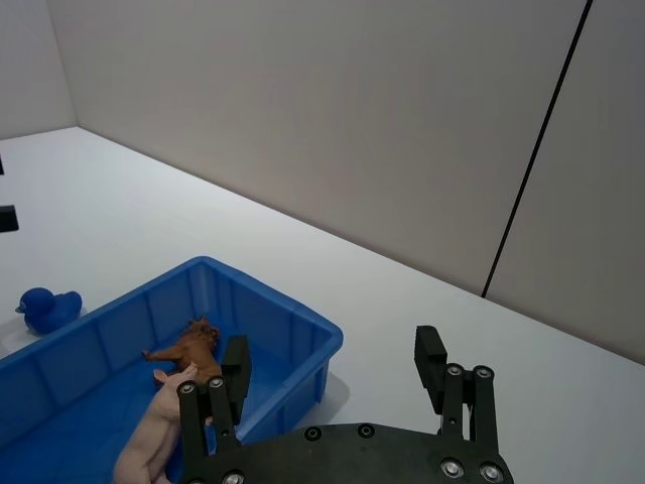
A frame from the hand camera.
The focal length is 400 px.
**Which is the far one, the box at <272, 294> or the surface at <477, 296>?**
The surface at <477, 296>

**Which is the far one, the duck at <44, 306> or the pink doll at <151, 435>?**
The duck

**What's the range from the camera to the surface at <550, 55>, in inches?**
Approximately 14.2 in

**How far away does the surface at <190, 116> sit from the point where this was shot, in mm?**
Approximately 686 mm

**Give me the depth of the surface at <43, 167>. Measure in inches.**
Approximately 28.6 in

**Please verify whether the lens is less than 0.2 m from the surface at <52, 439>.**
No

